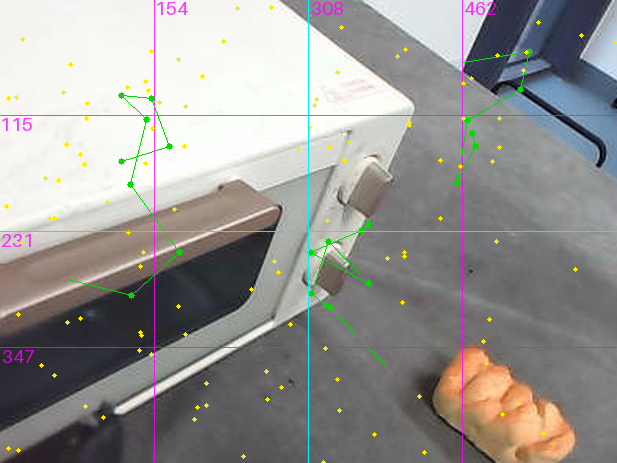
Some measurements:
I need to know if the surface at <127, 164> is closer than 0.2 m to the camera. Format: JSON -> {"result": false}
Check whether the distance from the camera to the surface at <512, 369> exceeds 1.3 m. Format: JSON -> {"result": false}
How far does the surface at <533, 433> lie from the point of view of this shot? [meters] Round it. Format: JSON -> {"result_m": 0.48}
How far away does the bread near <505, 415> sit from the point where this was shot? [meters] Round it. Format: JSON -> {"result_m": 0.49}
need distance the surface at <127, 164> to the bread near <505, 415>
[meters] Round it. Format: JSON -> {"result_m": 0.32}
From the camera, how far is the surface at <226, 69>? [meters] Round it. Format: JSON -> {"result_m": 0.39}
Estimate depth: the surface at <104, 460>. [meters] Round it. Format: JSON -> {"result_m": 0.12}
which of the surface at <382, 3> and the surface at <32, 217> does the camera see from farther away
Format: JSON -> {"result": "surface at <382, 3>"}
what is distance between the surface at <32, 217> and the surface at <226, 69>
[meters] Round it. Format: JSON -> {"result_m": 0.16}
